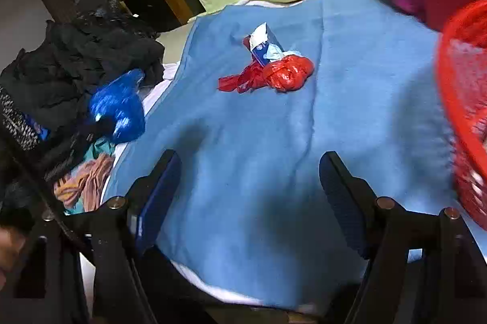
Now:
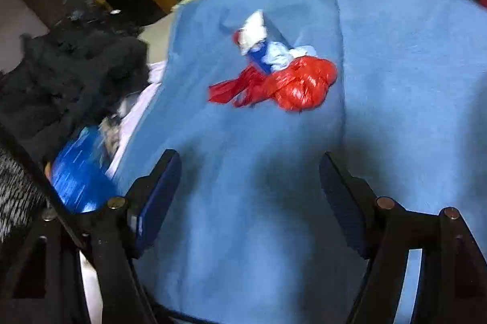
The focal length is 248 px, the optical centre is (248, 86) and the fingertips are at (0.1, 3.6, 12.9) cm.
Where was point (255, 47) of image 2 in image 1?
[259, 46]
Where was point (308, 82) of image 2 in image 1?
[292, 70]
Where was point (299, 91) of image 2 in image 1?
[286, 75]
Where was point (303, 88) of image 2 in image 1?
[289, 74]
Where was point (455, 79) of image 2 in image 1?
[395, 72]
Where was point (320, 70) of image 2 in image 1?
[301, 63]
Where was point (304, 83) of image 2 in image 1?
[290, 71]
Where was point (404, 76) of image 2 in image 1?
[360, 70]
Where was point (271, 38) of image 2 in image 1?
[271, 42]
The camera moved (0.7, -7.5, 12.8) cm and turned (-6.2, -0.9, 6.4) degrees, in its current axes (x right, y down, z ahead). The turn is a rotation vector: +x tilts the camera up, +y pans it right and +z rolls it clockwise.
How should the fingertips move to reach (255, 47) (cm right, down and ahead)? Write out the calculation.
In image 1: (259, 46)
Lens distortion: small
With the camera's turn undone = (259, 46) rotated by (6.2, 0.9, -6.4) degrees = (257, 17)
Shift in y = 17 - 47 = -30 px
Pixels from centre = 17 - 86 = -69 px
Depth = (focal length * move down - pixels from centre * move ahead) / shift = (248 * (-7.5) - (-69) * 12.8) / (-30) = (-1860 - (-883.2)) / (-30) = -976.8 / (-30) = 32.6 cm
Right of the camera = (x - centre x) * depth / focal length = (255 - 248) * 32.6 / 248 = 0.9 cm
Down from the camera = (y - centre y) * depth / focal length = (47 - 86) * 32.6 / 248 = -5.1 cm
From the fingertips = (right, down, depth) - fingertips = (0.9, -5.1, 32.6) - (0.1, 3.6, 12.9) = (0.8, -8.7, 19.7) cm
Between the fingers? no
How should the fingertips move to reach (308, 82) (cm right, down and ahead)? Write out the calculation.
In image 1: (292, 70)
Lens distortion: small
With the camera's turn undone = (292, 70) rotated by (6.2, 0.9, -6.4) degrees = (293, 38)
Shift in y = 38 - 82 = -44 px
Pixels from centre = 38 - 86 = -48 px
Depth = (focal length * move down - pixels from centre * move ahead) / shift = (248 * (-7.5) - (-48) * 12.8) / (-44) = (-1860 - (-614.4)) / (-44) = -1245.6 / (-44) = 28.3 cm
Right of the camera = (x - centre x) * depth / focal length = (308 - 248) * 28.3 / 248 = 6.8 cm
Down from the camera = (y - centre y) * depth / focal length = (82 - 86) * 28.3 / 248 = -0.5 cm
From the fingertips = (right, down, depth) - fingertips = (6.8, -0.5, 28.3) - (0.1, 3.6, 12.9) = (6.7, -4.1, 15.4) cm
Between the fingers? no
